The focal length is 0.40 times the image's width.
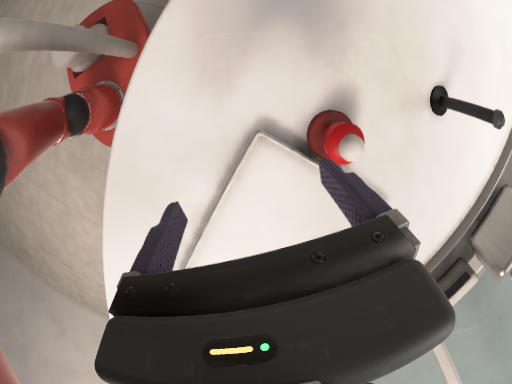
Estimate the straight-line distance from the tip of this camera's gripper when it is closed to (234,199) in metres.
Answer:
0.12

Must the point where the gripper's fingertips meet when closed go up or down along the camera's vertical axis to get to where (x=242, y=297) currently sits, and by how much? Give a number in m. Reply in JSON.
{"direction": "down", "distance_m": 0.030}

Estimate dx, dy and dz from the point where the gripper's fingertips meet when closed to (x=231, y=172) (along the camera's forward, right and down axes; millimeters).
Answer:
(106, -26, -25)

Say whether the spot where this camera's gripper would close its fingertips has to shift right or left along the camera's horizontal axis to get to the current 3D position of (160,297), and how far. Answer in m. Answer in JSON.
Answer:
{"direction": "left", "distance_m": 0.027}

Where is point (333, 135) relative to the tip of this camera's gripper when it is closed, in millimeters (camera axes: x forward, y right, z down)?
(38, 84, -57)

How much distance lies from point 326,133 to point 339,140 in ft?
0.07

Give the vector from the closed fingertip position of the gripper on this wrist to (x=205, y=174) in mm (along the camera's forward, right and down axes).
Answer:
(105, -60, -23)

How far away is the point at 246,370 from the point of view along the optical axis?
0.03 m

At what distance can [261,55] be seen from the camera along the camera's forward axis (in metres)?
0.19

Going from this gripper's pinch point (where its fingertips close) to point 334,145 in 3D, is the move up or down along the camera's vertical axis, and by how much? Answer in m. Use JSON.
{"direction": "up", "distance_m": 0.047}

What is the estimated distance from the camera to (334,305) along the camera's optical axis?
42 millimetres

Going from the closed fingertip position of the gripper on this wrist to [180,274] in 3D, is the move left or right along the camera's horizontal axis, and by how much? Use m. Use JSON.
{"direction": "left", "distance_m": 0.022}

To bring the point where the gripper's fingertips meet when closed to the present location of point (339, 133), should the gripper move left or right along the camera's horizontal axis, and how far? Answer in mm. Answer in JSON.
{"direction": "right", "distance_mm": 89}

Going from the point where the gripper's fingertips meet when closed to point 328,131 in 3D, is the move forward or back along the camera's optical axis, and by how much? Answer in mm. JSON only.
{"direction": "forward", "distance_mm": 49}

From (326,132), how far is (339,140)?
2.2 centimetres

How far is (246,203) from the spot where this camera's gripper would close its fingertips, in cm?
12.8

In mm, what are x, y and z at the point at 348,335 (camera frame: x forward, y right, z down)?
(34, 21, 32)

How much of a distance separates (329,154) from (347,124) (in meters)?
0.04

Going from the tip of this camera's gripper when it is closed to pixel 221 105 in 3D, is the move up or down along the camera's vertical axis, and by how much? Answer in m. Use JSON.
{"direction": "up", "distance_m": 0.099}

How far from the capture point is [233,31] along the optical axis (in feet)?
0.57
